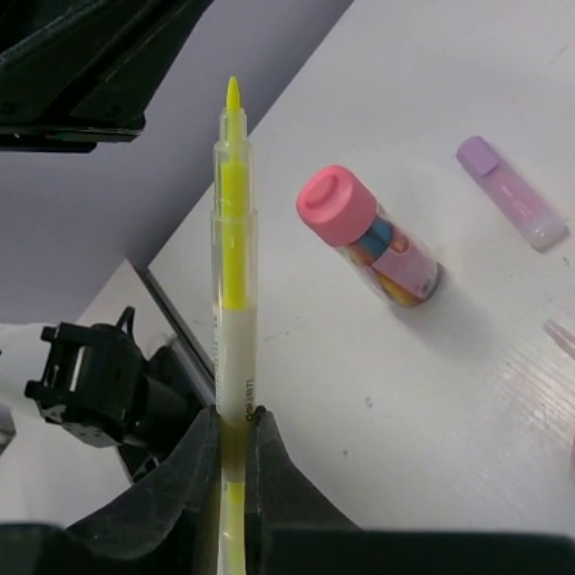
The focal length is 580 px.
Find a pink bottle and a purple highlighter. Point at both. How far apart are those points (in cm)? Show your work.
Pink bottle: at (337, 206), depth: about 34.8 cm
Purple highlighter: at (518, 200), depth: about 39.4 cm
Gap across the image: about 13.1 cm
Depth gap = 39.4 - 34.8 = 4.6 cm
Distance = sqrt(gap across the image^2 + depth gap^2) = sqrt(13.1^2 + 4.6^2) = 13.9 cm
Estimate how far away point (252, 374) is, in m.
0.135
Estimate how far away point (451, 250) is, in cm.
42.9
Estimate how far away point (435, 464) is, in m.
0.371
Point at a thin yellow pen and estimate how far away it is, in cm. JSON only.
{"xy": [235, 215], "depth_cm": 11.8}
